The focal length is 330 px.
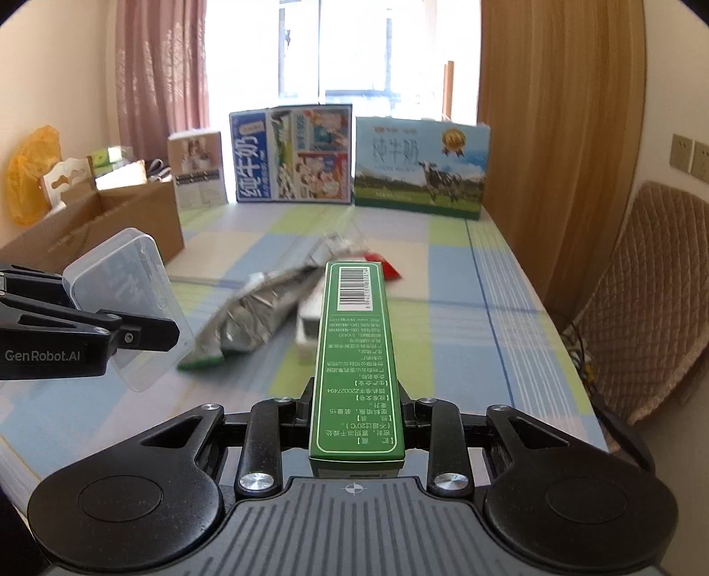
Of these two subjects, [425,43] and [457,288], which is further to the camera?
[425,43]

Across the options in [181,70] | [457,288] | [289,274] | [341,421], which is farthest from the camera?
[181,70]

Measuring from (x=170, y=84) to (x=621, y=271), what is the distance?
208.7 centimetres

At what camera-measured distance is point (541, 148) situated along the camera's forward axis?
0.65 m

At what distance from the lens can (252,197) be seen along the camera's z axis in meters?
0.72

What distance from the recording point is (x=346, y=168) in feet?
2.15

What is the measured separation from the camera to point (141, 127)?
1.49 metres

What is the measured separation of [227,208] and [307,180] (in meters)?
0.20

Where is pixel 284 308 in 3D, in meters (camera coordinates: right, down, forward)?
(-0.074, 0.002, 0.349)

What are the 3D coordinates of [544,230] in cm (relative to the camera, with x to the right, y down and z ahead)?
(51.2, -20.3, 77.0)

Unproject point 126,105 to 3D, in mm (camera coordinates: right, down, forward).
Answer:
(-1382, -1216, 1371)

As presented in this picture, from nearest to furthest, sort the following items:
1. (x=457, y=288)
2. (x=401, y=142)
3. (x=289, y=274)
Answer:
(x=289, y=274) < (x=457, y=288) < (x=401, y=142)

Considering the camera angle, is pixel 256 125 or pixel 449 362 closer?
pixel 449 362

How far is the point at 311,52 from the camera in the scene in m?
1.35

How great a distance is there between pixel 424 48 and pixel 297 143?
107.54 inches

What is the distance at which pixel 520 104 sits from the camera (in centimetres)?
60.0

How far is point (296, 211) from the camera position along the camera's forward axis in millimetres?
671

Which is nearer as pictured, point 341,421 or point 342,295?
point 341,421

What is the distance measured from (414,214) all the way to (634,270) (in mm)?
572

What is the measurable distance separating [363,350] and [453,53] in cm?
115.1

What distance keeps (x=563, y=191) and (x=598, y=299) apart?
308 mm

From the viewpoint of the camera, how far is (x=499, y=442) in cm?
7.1

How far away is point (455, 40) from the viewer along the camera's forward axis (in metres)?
0.78
